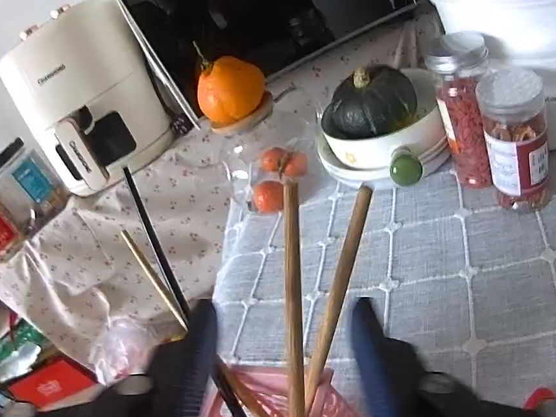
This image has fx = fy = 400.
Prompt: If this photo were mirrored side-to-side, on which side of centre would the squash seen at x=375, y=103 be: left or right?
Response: left

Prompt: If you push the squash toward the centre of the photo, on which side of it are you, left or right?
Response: right

